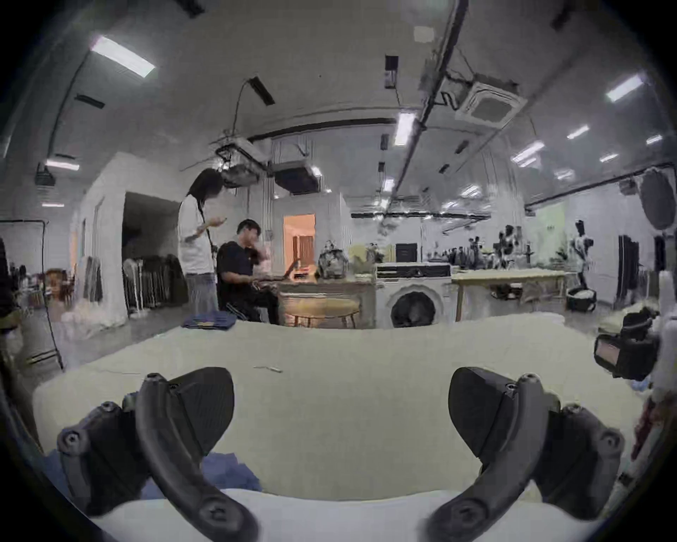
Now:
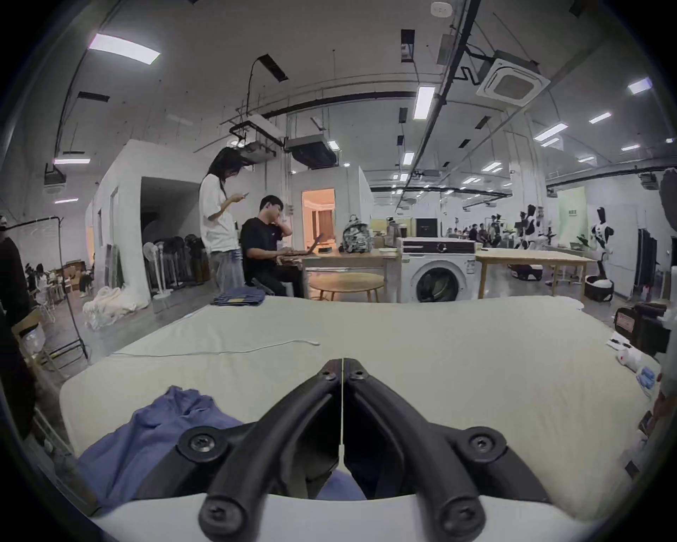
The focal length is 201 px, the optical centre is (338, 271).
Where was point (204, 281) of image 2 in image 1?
[182, 303]
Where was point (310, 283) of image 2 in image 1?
[285, 309]
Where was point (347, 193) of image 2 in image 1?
[328, 219]
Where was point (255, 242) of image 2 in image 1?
[230, 266]
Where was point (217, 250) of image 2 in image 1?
[192, 272]
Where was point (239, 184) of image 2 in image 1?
[220, 206]
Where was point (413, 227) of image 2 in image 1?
[392, 252]
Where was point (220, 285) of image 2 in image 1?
[195, 308]
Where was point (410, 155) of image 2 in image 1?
[391, 181]
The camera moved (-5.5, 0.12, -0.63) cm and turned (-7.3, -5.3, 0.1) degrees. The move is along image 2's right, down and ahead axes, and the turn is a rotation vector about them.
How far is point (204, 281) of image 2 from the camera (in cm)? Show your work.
Match in image 1: (182, 303)
Lens distortion: too large to triangulate
Depth ≈ 407.9 cm
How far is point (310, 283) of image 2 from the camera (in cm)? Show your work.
Match in image 1: (285, 309)
Lens distortion: small
Without the rotation = (285, 309) rotated by (7.3, 5.3, -0.1) degrees = (305, 283)
Disparity in x = 305 - 310 = -5 px, too small to triangulate
Depth ≈ 193.2 cm
